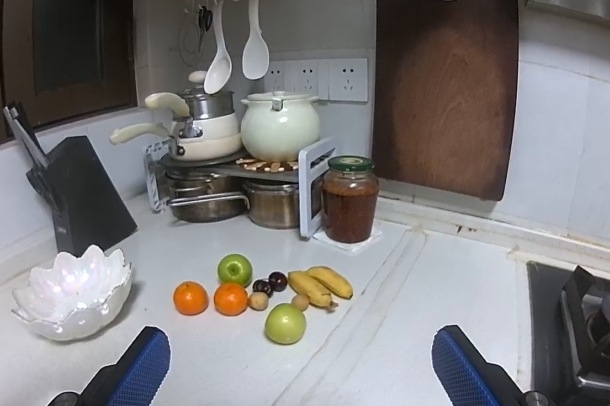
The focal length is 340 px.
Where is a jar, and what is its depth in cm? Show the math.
Location: (349, 182)
Endpoints: (323, 199), (376, 199)
Apparent size = 376 - 323 = 53 px
True size ≈ 9.2 cm
Distance = focal length · true size / apparent size = 340 · 9.2 / 53 = 59.0 cm
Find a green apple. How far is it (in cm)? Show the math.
Location: (235, 269)
Endpoints: (218, 266), (252, 272)
Apparent size = √((252 - 218)² + (272 - 266)²) = 35 px
True size ≈ 5.0 cm
Distance = focal length · true size / apparent size = 340 · 5.0 / 35 = 48.6 cm
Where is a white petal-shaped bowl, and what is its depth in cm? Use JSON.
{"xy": [69, 301], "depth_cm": 43.6}
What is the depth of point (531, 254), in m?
0.547
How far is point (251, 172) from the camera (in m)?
0.598
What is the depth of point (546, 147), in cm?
47.9
